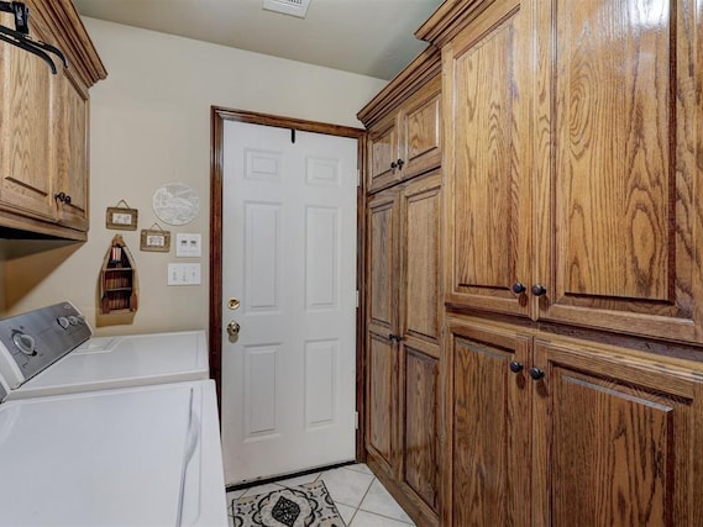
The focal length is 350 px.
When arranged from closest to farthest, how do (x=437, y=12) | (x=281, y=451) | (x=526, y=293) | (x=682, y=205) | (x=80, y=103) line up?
(x=682, y=205), (x=526, y=293), (x=437, y=12), (x=80, y=103), (x=281, y=451)

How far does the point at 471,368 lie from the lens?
3.96 ft

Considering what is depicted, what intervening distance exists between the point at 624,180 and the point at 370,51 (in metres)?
1.69

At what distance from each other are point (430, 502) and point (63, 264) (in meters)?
2.10

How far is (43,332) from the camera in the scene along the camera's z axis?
1306mm

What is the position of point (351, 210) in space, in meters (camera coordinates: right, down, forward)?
(0.00, -0.34, 2.26)

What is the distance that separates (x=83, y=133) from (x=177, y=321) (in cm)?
102

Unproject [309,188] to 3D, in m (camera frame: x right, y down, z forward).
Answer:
(-0.26, -0.46, 2.15)

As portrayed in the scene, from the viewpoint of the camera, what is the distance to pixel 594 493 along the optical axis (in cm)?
82

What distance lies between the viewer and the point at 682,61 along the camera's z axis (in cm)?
67

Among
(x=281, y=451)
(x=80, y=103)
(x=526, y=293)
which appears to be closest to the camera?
(x=526, y=293)

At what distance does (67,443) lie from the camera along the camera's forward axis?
733mm

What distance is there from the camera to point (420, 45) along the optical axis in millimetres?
1956

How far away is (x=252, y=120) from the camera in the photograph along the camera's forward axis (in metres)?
2.01

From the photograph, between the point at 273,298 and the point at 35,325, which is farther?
the point at 273,298

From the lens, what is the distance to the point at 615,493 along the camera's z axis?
783mm

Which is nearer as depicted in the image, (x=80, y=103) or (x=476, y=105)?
(x=476, y=105)

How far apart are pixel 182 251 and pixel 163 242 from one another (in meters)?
0.10

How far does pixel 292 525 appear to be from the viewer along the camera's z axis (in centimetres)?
171

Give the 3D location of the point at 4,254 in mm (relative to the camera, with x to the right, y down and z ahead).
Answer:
(-1638, -40, 1592)

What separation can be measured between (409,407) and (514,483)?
82 centimetres

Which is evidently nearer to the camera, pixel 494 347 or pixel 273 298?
pixel 494 347

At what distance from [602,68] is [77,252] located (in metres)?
2.16
